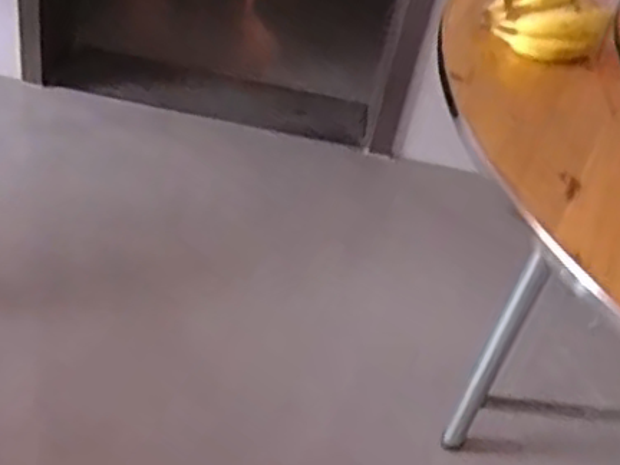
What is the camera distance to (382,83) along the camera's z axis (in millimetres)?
2238

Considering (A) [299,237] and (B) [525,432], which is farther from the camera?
(A) [299,237]

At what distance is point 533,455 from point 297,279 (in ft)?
1.982

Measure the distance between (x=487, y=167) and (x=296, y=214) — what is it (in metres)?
0.967

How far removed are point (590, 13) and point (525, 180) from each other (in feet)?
1.259

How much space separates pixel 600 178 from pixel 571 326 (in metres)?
0.853

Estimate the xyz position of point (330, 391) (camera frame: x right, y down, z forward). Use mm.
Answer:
(42, 326, 1758)

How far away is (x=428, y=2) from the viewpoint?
204.4 cm

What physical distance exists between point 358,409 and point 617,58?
850mm

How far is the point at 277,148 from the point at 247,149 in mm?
82

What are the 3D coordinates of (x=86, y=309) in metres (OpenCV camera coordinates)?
(-0.466, 0.160, 1.766)

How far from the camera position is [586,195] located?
1.000 meters

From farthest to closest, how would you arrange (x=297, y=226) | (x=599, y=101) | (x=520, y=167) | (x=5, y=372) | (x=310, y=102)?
(x=310, y=102)
(x=297, y=226)
(x=5, y=372)
(x=599, y=101)
(x=520, y=167)

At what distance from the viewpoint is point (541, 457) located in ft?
5.506

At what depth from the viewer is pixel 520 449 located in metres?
1.684

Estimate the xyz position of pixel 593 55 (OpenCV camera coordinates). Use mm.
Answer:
(413, -259, 1249)

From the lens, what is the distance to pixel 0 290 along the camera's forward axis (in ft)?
5.740

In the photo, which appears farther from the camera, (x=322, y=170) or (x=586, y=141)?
(x=322, y=170)

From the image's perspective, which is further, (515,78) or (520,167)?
(515,78)

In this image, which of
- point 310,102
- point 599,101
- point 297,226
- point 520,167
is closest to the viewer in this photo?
point 520,167

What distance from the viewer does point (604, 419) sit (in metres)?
1.679

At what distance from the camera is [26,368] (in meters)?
1.643

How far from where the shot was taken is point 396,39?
2141mm
